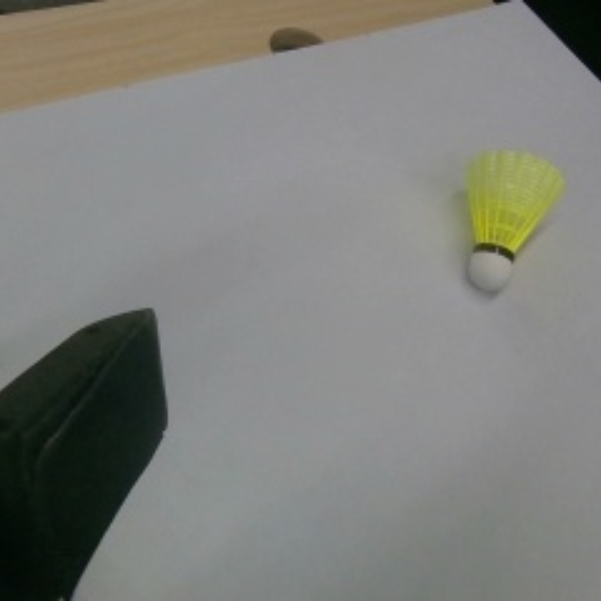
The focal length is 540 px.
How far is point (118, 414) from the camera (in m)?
0.075
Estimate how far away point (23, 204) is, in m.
0.279
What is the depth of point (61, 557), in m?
0.062
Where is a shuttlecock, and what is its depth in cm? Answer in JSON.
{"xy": [512, 211], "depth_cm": 33.2}
